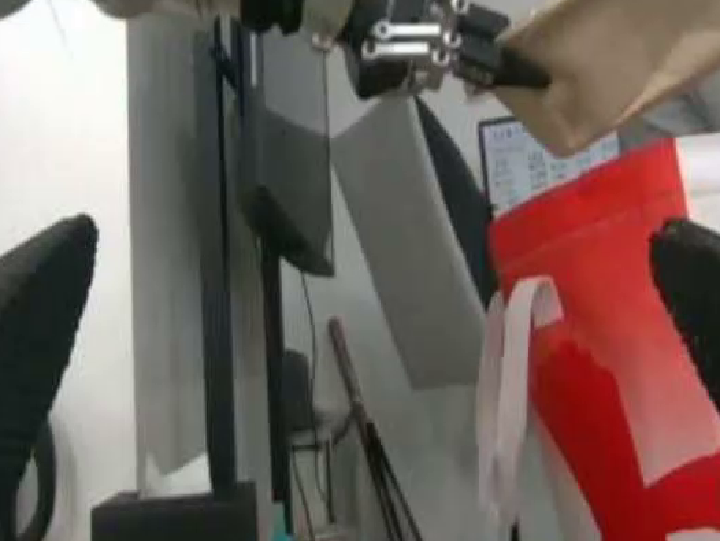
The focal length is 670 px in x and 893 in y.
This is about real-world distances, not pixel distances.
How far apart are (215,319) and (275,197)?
0.206 metres

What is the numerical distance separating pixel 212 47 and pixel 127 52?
0.556 ft

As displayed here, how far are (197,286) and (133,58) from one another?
1.164 feet

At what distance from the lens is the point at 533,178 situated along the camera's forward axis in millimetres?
2347

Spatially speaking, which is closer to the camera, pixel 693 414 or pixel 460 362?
pixel 693 414

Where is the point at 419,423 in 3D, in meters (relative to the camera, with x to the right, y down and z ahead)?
(0.303, 0.583, 3.428)

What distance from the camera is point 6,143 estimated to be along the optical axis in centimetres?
103.2

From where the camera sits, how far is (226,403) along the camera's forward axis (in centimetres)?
110.5

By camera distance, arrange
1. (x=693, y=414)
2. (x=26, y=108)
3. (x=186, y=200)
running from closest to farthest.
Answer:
(x=693, y=414) < (x=26, y=108) < (x=186, y=200)

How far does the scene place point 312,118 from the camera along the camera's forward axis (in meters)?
1.479

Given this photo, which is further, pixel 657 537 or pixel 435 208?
pixel 435 208

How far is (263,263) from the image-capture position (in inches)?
60.74

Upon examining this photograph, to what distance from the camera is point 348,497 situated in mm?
3135

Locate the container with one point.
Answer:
(649, 33)

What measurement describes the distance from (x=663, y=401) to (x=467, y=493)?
3.093 meters

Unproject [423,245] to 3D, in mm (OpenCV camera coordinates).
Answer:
(190, -58, 1993)

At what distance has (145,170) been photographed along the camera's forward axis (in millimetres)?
1069

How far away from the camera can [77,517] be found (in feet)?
3.154
